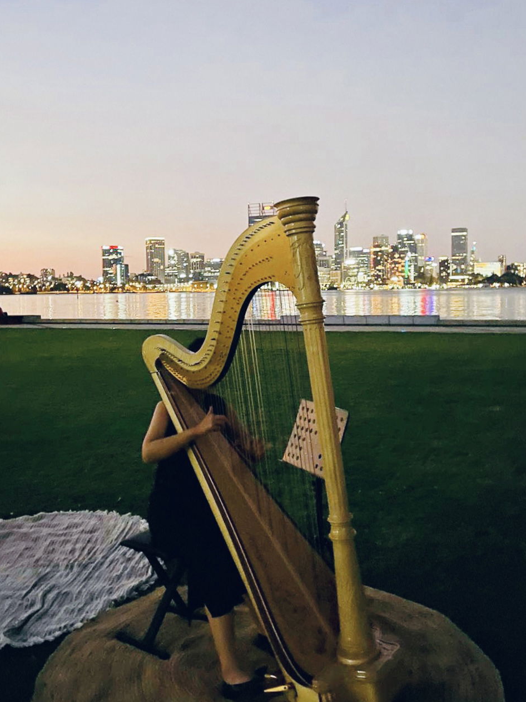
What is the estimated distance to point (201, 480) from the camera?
253 cm

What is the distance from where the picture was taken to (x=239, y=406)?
3.19m

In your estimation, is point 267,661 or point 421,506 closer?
point 267,661

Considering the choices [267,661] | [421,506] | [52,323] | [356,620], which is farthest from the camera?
[52,323]

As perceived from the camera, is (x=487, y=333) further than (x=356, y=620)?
Yes

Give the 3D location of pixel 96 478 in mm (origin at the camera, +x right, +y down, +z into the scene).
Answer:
(-1370, 1046, 5189)

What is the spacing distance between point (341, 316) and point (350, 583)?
57.4 ft

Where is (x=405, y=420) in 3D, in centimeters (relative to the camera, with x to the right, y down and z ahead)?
(153, 75, 677)

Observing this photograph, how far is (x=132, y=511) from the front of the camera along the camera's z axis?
4.50 metres

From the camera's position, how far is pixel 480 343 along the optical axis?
12.9 metres

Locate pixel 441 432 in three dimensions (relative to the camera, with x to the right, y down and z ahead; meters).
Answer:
(1.78, 0.82, 6.29)

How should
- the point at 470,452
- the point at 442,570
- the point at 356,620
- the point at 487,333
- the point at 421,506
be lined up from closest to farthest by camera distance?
the point at 356,620, the point at 442,570, the point at 421,506, the point at 470,452, the point at 487,333

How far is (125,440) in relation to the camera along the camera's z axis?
6294mm

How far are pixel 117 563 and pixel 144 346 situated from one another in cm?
147

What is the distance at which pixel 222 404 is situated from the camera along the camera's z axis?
286 centimetres

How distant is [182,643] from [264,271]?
179 cm

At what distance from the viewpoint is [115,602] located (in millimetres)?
3345

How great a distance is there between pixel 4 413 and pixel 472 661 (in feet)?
21.3

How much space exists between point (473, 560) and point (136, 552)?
2001mm

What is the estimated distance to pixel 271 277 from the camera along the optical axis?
2.03m

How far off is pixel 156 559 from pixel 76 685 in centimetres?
57

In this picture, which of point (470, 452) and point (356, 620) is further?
point (470, 452)

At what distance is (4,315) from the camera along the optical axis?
923 inches
